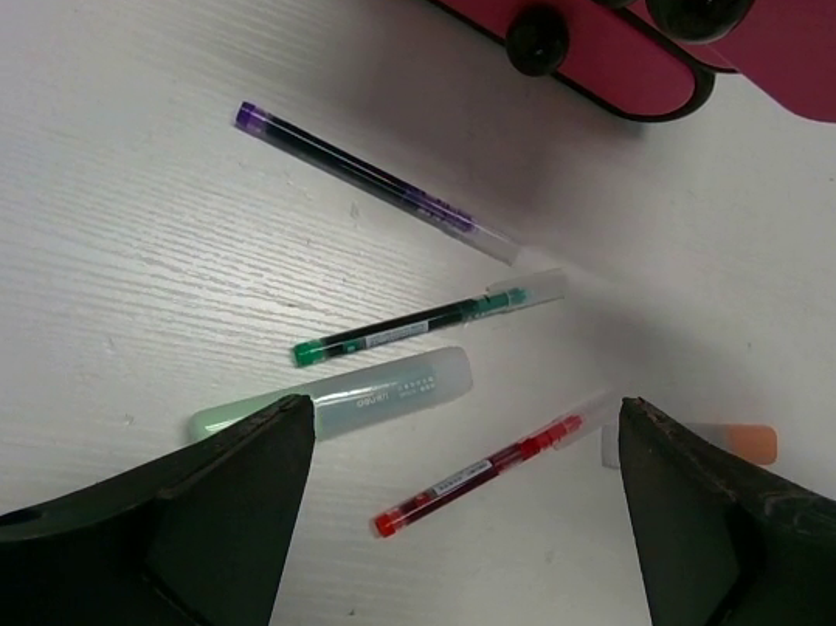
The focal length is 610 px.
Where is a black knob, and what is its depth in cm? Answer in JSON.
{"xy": [538, 30], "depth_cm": 28.0}
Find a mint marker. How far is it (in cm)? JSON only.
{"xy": [507, 296], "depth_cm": 29.9}
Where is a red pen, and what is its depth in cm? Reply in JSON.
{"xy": [574, 425], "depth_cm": 31.1}
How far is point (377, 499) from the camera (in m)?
0.267
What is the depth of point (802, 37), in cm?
18.6
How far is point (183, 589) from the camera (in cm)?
8.8
